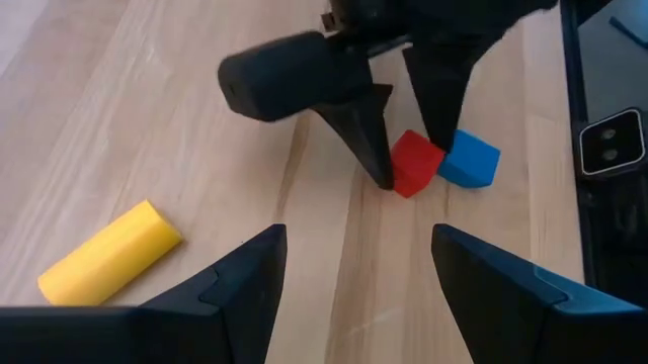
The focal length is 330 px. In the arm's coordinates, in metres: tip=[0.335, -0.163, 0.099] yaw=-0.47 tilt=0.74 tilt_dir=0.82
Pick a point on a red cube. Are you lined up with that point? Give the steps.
Red cube: pixel (415, 161)
Where the gripper would land, going straight down: (302, 272)
Offset right in the picture ~ 0.064 m
Offset up in the picture ~ 0.066 m
Picture right, in the arm's axes = (cos(yaw), sin(yaw)) = (cos(-0.47), sin(-0.47)) = (0.892, -0.453)
Picture up, in the arm's axes = (-sin(yaw), cos(yaw)) = (0.453, 0.892)
Move = offset right * picture right + offset up * picture up = 0.064 * (0.892, -0.453) + 0.066 * (0.453, 0.892) = (0.087, 0.030) m
New position = tip + move = (0.335, -0.163) + (0.087, 0.030) = (0.422, -0.133) m
Distance to move = sqrt(0.087**2 + 0.030**2) = 0.092 m
Lined up (within 0.02 m)? 0.092 >= 0.02, so no
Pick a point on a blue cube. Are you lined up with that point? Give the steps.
Blue cube: pixel (471, 160)
Where the gripper would land, going straight down: (302, 272)
Offset right in the picture ~ 0.111 m
Offset up in the picture ~ 0.075 m
Picture right, in the arm's axes = (cos(yaw), sin(yaw)) = (cos(-0.47), sin(-0.47)) = (0.892, -0.453)
Picture up, in the arm's axes = (-sin(yaw), cos(yaw)) = (0.453, 0.892)
Move = offset right * picture right + offset up * picture up = 0.111 * (0.892, -0.453) + 0.075 * (0.453, 0.892) = (0.133, 0.017) m
New position = tip + move = (0.335, -0.163) + (0.133, 0.017) = (0.468, -0.146) m
Distance to move = sqrt(0.133**2 + 0.017**2) = 0.134 m
Lined up (within 0.02 m)? 0.134 >= 0.02, so no
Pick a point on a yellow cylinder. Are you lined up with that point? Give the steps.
Yellow cylinder: pixel (106, 252)
Where the gripper would land, going straight down: (302, 272)
Offset right in the picture ~ -0.103 m
Offset up in the picture ~ 0.004 m
Picture right, in the arm's axes = (cos(yaw), sin(yaw)) = (cos(-0.47), sin(-0.47)) = (0.892, -0.453)
Picture up, in the arm's axes = (-sin(yaw), cos(yaw)) = (0.453, 0.892)
Move = offset right * picture right + offset up * picture up = -0.103 * (0.892, -0.453) + 0.004 * (0.453, 0.892) = (-0.090, 0.050) m
New position = tip + move = (0.335, -0.163) + (-0.090, 0.050) = (0.245, -0.113) m
Distance to move = sqrt((-0.090)**2 + 0.050**2) = 0.103 m
Lined up (within 0.02 m)? 0.103 >= 0.02, so no
